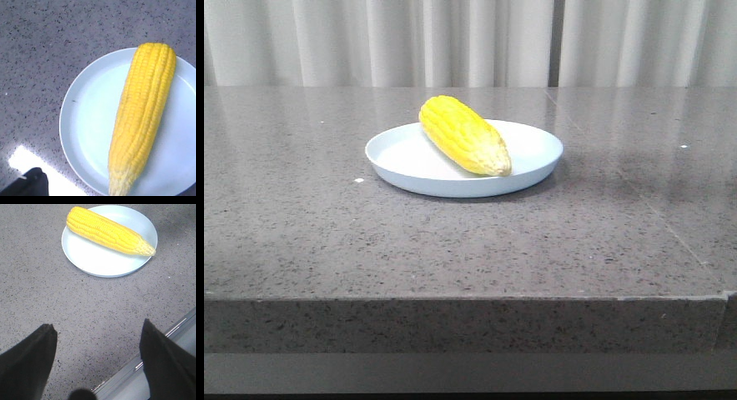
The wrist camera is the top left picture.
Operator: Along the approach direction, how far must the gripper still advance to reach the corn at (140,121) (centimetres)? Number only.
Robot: 17.0
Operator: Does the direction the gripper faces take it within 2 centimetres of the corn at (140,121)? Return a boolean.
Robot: false
